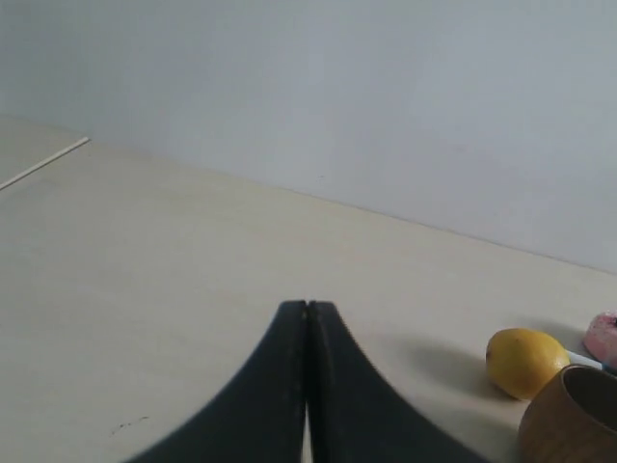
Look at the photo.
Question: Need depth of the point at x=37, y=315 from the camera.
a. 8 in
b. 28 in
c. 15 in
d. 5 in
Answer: c. 15 in

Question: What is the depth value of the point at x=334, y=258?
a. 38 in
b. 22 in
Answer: b. 22 in

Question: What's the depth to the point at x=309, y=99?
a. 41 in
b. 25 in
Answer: b. 25 in

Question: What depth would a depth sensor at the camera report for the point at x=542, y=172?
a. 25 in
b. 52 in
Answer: a. 25 in

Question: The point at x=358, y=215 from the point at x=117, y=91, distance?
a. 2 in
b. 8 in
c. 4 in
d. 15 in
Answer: d. 15 in

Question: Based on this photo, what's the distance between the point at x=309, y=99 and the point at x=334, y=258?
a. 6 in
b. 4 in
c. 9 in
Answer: c. 9 in

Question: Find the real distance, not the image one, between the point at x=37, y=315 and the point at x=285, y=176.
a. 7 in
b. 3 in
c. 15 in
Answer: c. 15 in

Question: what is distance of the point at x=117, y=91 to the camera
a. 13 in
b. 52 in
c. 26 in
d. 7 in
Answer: c. 26 in

